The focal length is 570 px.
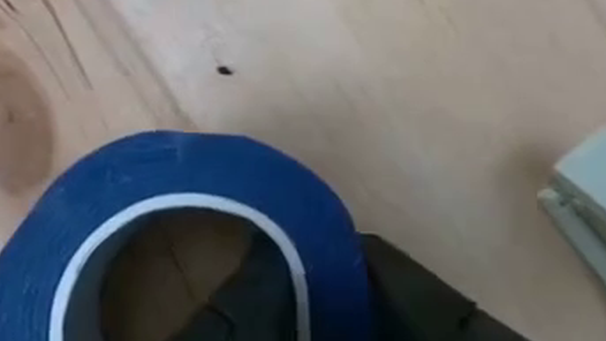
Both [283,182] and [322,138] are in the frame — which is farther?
[322,138]

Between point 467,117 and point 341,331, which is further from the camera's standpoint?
point 467,117

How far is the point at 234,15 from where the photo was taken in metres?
0.11

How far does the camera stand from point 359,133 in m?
0.11

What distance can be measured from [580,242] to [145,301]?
0.08 m

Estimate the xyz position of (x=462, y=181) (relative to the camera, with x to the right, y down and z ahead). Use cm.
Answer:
(2.9, 0.2, 10.8)

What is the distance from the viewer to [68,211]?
0.271 ft

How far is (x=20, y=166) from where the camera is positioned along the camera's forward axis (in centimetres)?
10.3

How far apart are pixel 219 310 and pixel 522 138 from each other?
0.07 meters

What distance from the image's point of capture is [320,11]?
10.7 centimetres

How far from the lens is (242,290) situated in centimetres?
8.0

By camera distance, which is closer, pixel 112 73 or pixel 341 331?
pixel 341 331

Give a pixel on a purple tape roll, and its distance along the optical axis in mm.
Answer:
(177,283), 104 mm

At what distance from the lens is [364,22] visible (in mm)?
108

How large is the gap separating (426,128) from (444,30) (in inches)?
0.73

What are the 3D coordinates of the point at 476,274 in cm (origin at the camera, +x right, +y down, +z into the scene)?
(3.2, 1.9, 10.8)

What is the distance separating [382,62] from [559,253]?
0.05m

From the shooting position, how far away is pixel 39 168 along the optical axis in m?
0.10
